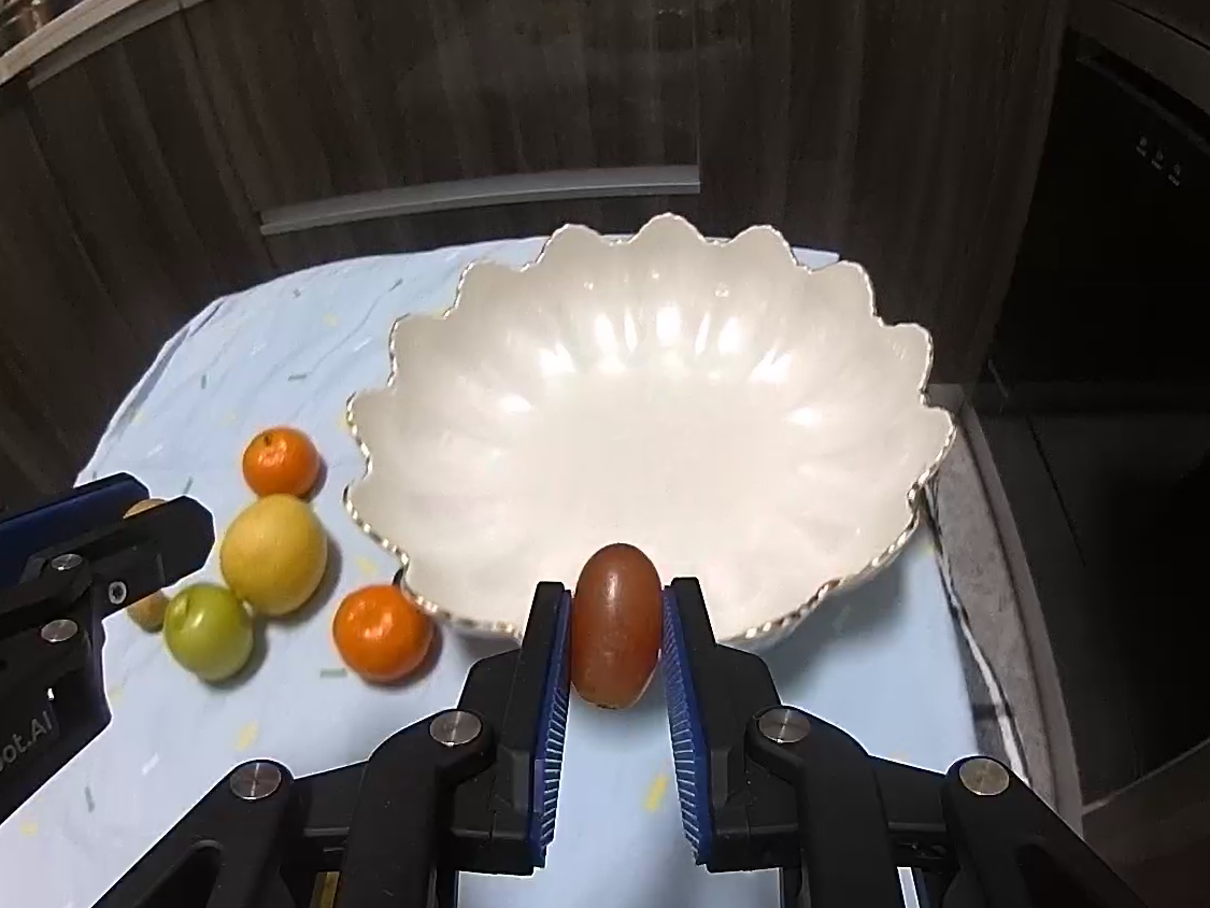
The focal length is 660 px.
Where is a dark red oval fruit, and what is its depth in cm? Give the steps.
Position in the image: (613, 619)
Opposite edges: (616, 544), (616, 707)
Span in pixels = 707 - 544 = 163 px
Actual span ≈ 3.1 cm
Depth = focal length * actual span / span in pixels = 660 * 3.1 / 163 = 12.6 cm
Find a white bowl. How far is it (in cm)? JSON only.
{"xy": [667, 391], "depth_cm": 38.8}
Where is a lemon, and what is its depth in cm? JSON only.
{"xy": [272, 547], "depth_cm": 28.5}
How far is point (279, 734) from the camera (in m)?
0.260
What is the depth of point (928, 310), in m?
0.831
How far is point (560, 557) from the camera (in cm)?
31.3
